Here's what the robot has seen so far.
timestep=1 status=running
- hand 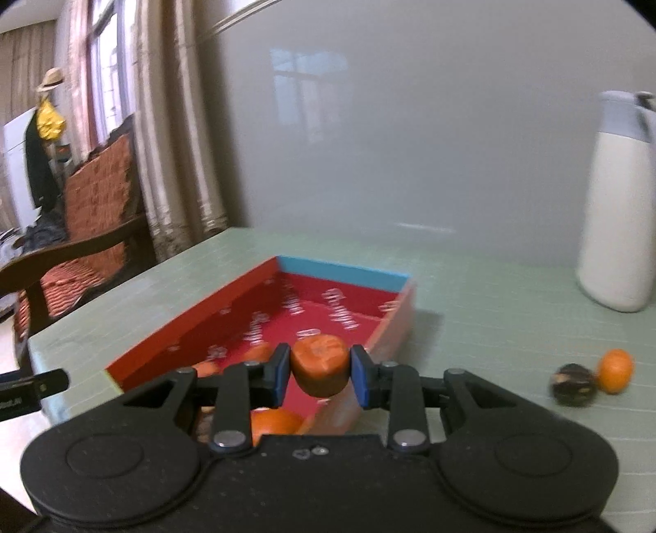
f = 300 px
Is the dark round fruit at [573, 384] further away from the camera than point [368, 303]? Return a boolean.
False
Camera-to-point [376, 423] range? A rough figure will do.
20 cm
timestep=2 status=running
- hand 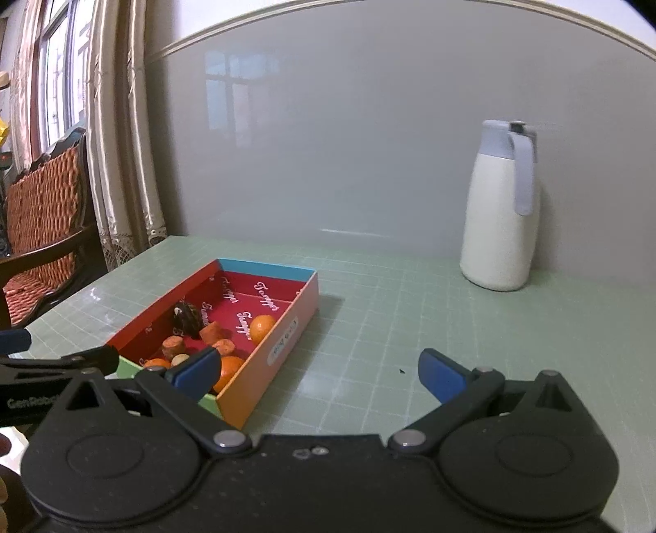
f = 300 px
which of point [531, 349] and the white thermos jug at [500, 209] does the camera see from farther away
The white thermos jug at [500, 209]
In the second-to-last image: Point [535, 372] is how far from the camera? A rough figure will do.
21 cm
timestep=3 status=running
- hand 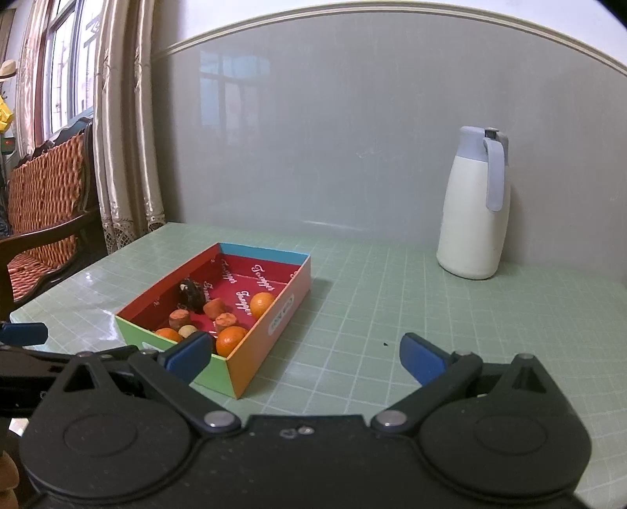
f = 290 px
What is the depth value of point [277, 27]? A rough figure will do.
50 cm
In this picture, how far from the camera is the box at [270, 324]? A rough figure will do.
31 cm
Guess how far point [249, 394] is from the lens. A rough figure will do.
27 cm
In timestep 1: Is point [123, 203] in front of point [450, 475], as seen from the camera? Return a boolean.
False
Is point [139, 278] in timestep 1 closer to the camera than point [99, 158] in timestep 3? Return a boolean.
True
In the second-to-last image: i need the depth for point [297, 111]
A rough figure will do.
55 cm
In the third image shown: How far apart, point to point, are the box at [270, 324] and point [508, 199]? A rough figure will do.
43 cm
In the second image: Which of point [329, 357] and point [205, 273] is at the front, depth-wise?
Point [329, 357]
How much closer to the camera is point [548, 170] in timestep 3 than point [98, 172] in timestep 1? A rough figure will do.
55 cm
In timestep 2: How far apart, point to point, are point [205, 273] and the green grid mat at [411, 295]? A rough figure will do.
30 cm
